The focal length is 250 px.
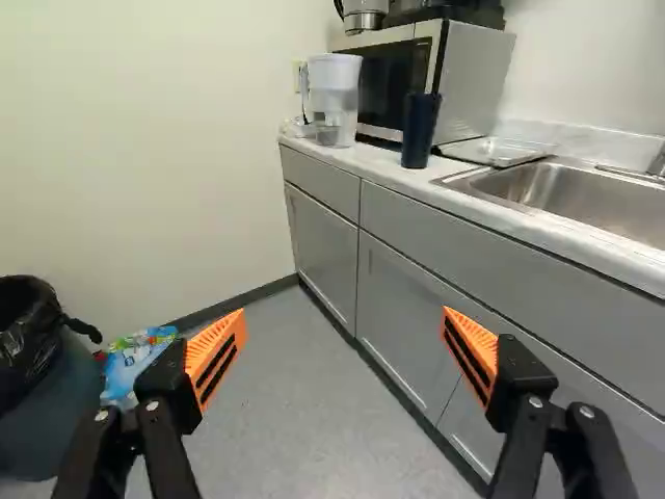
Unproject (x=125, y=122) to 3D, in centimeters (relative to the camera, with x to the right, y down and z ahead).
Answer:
(-72.2, -45.5, 79.9)

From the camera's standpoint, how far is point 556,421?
100 millimetres

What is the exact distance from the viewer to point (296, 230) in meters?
1.25

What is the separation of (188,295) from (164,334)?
230mm

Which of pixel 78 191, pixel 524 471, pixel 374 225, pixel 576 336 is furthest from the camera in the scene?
pixel 78 191

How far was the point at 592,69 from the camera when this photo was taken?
673 mm

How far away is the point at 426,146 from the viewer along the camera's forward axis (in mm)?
621

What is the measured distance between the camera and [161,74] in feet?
2.60

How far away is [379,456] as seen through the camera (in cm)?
80.1

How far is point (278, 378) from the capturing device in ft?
3.29

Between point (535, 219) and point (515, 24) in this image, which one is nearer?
point (535, 219)

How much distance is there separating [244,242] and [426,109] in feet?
3.20

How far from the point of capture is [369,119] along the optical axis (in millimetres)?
878

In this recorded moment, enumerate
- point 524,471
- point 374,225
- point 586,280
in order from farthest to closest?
point 374,225 → point 586,280 → point 524,471

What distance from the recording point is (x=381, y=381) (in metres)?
1.01

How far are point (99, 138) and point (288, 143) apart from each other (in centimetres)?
62.1

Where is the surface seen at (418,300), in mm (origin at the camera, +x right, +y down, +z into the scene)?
(217, 120, 712)

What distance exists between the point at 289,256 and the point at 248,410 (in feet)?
2.49

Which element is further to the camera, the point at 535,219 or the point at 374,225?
the point at 374,225

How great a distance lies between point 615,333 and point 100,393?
1366mm

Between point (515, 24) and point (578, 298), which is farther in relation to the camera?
point (515, 24)

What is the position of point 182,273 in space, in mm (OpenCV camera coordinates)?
(-735, 66, 1125)

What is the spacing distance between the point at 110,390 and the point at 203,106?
3.374 ft
